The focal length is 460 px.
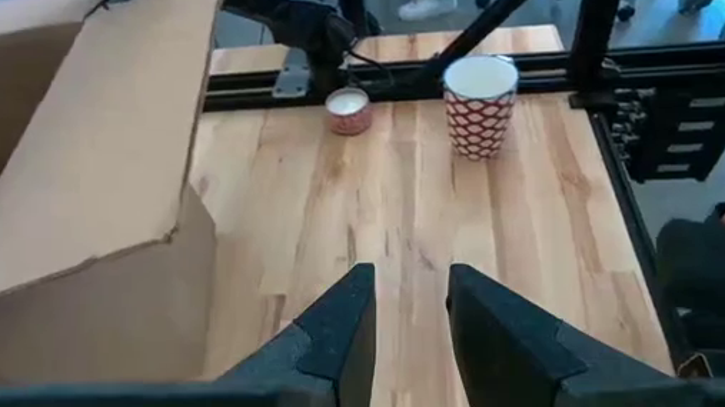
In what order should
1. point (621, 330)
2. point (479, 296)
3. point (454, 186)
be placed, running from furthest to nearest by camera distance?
1. point (454, 186)
2. point (621, 330)
3. point (479, 296)

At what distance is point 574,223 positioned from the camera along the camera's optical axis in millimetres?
501

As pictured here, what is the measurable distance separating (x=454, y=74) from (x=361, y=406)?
520 millimetres

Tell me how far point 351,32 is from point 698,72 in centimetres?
46.9

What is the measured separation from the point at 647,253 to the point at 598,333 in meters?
0.112

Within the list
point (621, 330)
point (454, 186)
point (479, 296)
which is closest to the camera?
point (479, 296)

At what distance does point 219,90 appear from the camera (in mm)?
732

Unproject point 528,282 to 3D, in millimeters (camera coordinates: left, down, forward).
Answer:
(-167, 79, 460)

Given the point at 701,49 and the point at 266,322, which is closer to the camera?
the point at 266,322

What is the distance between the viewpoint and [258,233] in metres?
0.539

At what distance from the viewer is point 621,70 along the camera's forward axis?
2.037 ft

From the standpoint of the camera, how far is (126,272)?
34.8 centimetres

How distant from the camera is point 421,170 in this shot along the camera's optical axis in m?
0.579

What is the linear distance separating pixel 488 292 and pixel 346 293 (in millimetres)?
26

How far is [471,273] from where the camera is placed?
9.6 centimetres

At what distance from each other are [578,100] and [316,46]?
365mm

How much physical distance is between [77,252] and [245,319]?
11.51 inches

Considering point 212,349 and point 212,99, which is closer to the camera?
point 212,349

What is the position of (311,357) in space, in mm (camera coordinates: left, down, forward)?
(7, 21, 62)

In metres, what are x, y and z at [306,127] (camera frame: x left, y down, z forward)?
(0.079, -0.107, 0.660)

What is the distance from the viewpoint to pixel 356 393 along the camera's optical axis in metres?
0.070

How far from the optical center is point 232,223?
0.553 meters

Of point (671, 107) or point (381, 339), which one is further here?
point (671, 107)
